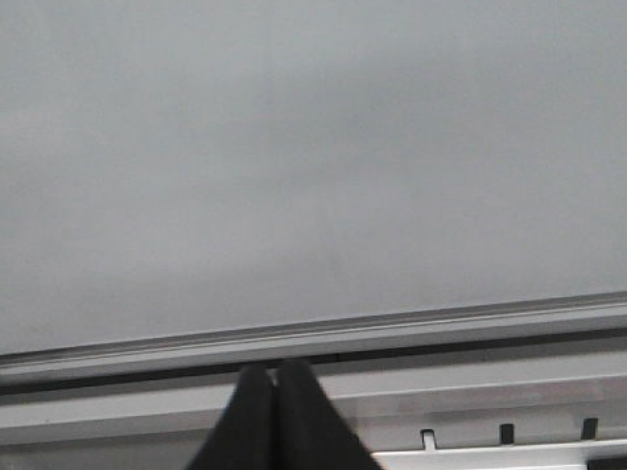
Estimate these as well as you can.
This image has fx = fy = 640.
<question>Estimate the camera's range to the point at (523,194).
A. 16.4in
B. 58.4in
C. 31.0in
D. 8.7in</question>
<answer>D</answer>
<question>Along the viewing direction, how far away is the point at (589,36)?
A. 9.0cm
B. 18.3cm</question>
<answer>B</answer>
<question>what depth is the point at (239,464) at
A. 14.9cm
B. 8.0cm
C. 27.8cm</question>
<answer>B</answer>
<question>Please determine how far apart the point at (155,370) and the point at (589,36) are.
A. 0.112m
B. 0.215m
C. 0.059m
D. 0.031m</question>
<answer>B</answer>
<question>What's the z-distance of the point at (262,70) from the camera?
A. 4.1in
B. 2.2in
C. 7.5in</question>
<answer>C</answer>
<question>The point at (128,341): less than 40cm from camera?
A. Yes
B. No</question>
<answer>A</answer>
